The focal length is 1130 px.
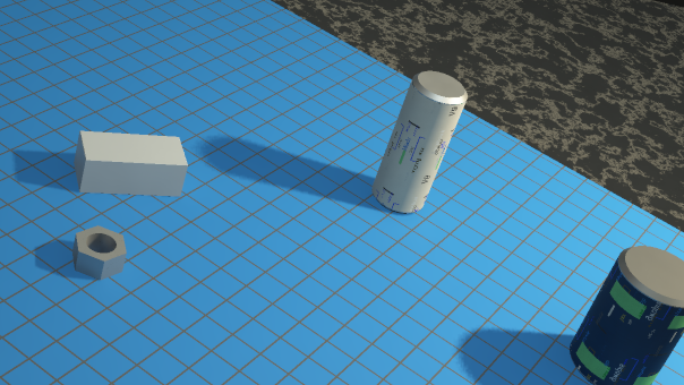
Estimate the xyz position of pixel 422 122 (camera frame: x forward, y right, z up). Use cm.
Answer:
(102.7, 7.3, 6.3)

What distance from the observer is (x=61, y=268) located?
889mm

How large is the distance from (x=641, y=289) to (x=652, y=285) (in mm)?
10

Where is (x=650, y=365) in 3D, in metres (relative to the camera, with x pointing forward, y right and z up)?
(0.941, 0.252, -0.141)

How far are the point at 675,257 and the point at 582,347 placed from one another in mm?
107

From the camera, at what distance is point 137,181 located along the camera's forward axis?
38.76 inches

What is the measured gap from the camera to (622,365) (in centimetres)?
94.0

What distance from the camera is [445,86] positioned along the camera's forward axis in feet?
3.38

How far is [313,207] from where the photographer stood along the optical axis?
1.05m

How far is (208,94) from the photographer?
45.84 inches

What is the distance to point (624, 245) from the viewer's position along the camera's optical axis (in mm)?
1158

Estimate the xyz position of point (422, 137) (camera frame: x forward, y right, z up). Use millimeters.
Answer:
(1035, 74, 50)

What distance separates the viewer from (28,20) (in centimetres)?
118.1

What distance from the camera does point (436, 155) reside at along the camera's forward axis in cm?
105.1
